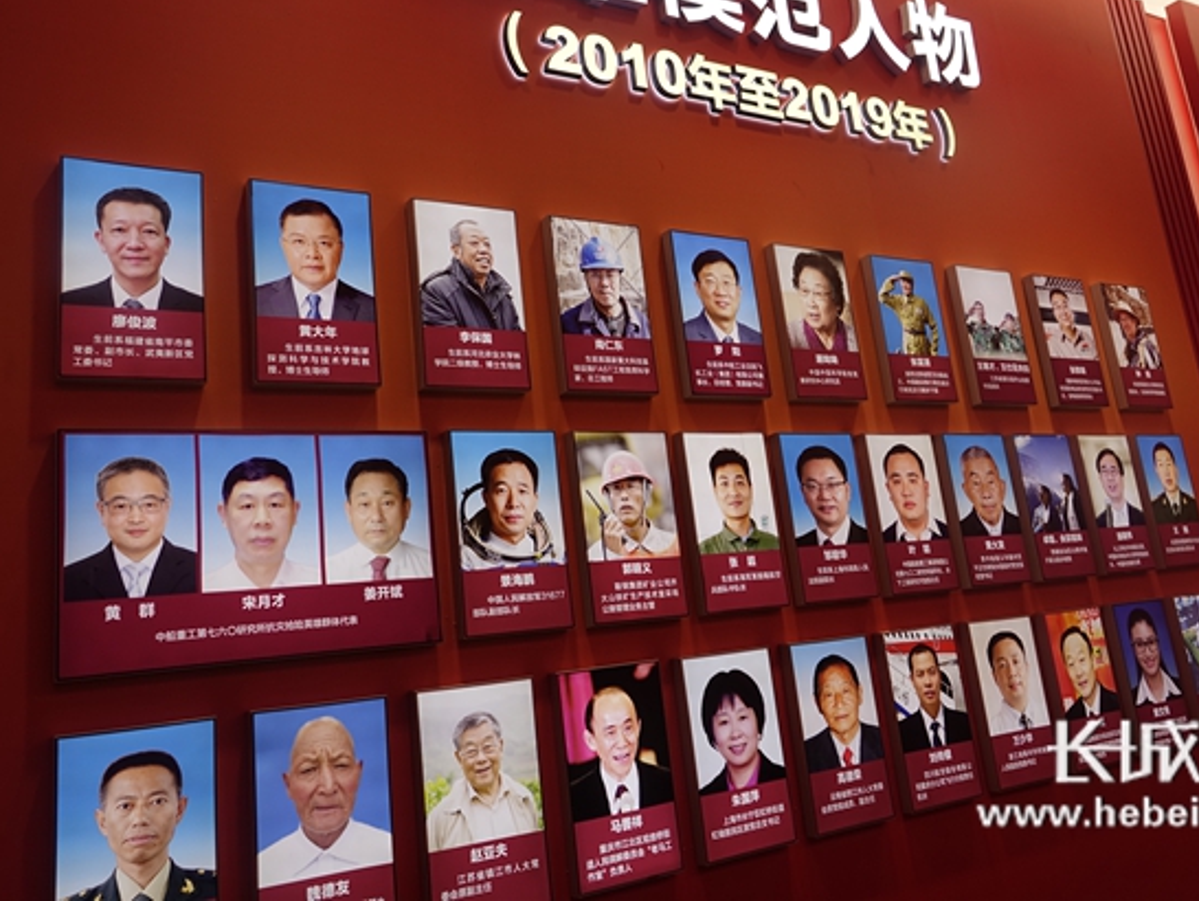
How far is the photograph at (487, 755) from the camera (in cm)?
285.6
